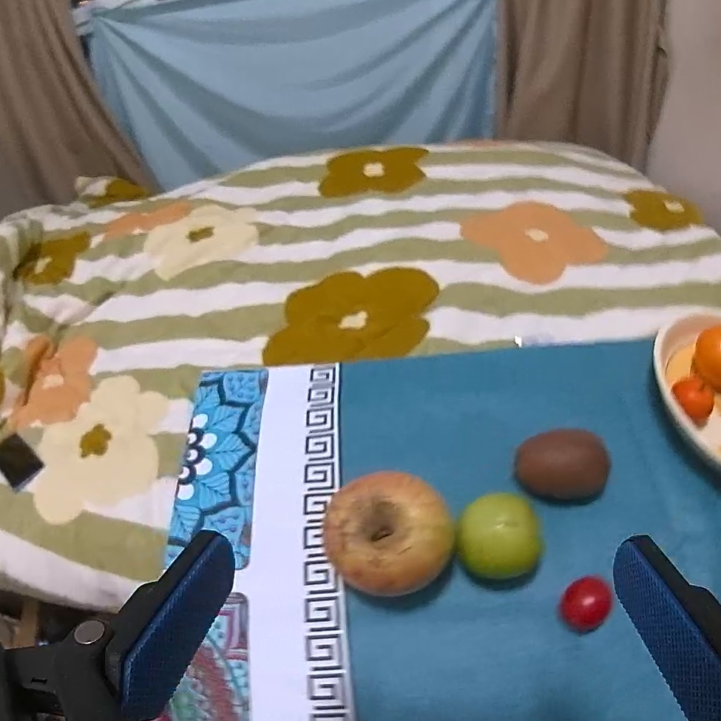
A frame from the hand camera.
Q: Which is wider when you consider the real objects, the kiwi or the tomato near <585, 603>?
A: the kiwi
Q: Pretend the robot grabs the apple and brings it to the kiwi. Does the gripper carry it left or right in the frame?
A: right
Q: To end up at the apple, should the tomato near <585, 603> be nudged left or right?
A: left
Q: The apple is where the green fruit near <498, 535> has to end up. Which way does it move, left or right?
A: left
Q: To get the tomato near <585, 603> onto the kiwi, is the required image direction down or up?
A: up
